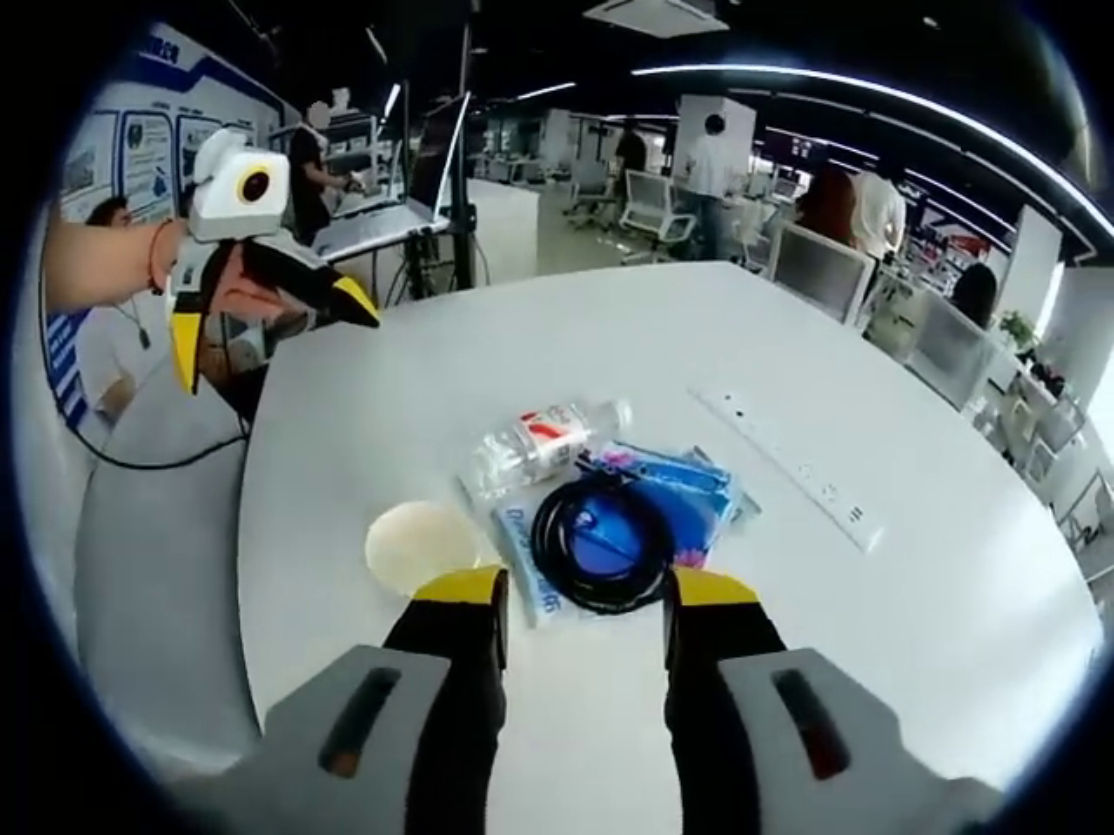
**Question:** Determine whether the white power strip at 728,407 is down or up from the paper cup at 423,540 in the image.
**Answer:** up

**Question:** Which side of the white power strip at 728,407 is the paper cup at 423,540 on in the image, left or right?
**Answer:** left

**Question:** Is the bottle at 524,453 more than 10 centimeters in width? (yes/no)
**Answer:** No.

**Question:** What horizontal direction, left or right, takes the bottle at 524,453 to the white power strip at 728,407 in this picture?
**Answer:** right

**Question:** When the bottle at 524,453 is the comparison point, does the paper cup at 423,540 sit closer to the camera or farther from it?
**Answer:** closer

